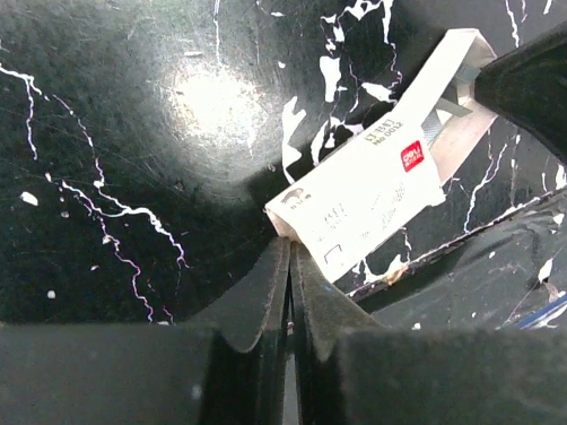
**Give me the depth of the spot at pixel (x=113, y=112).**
~0.117 meters

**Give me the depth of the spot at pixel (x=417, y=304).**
~0.209 meters

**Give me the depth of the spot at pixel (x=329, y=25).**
~0.132 meters

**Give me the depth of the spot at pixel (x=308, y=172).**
~0.150 meters

